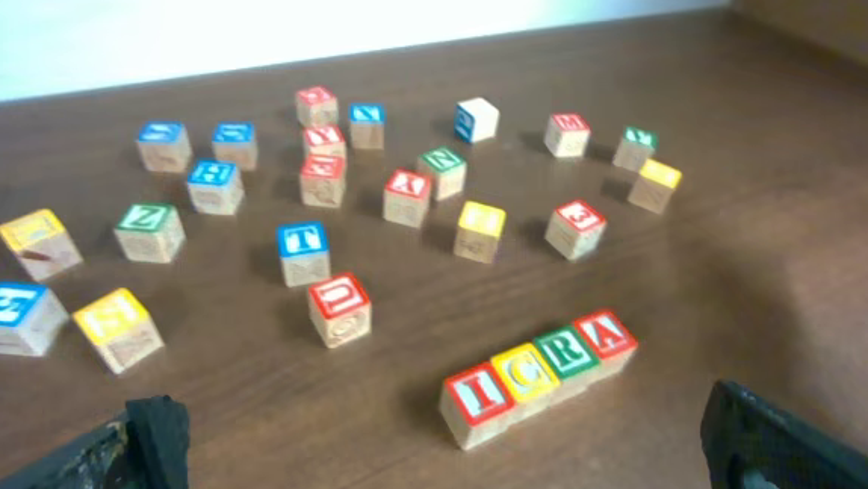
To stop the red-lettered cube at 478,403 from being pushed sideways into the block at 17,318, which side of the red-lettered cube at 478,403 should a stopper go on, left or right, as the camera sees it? left
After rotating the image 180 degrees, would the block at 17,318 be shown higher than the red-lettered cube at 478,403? no
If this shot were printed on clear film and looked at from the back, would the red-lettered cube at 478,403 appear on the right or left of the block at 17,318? left
